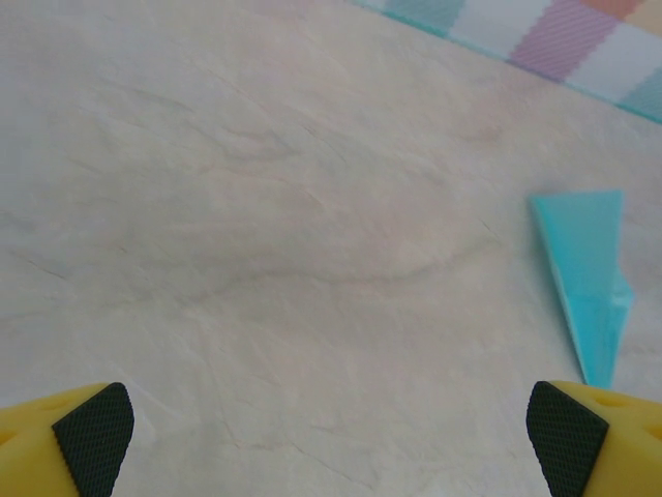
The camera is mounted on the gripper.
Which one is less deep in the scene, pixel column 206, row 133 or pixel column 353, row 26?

pixel column 206, row 133

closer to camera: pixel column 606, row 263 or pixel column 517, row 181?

pixel column 606, row 263

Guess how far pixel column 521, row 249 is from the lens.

about 15.1 inches

